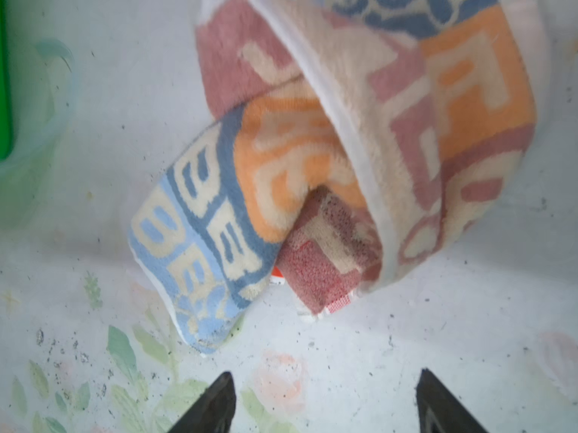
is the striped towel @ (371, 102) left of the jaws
no
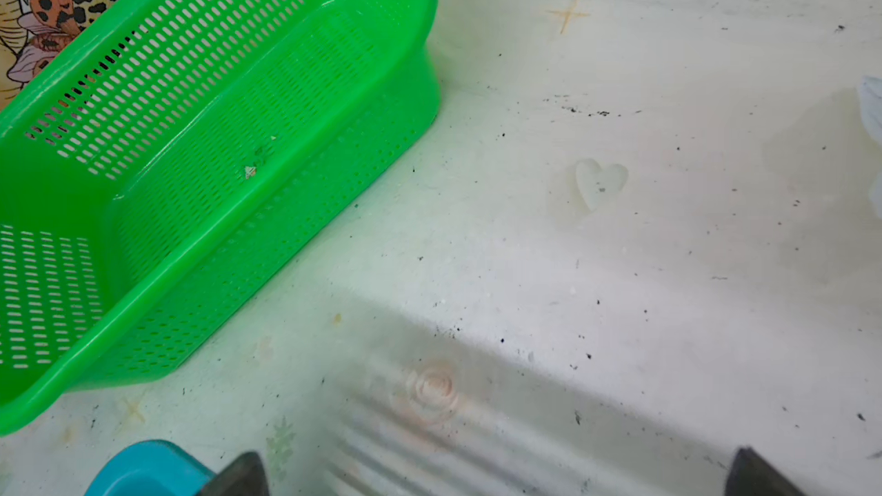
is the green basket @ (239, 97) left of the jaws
yes
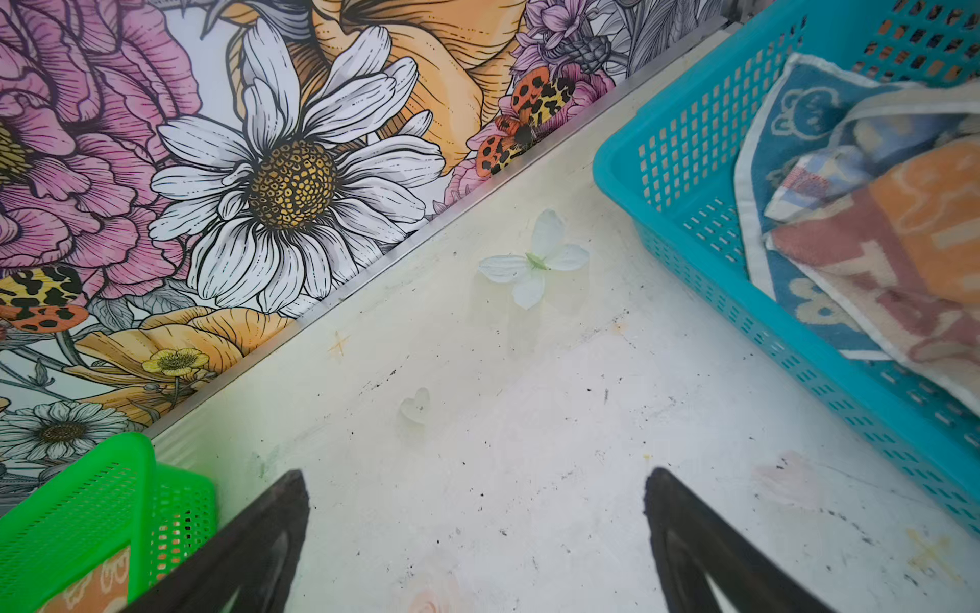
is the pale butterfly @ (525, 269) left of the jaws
no
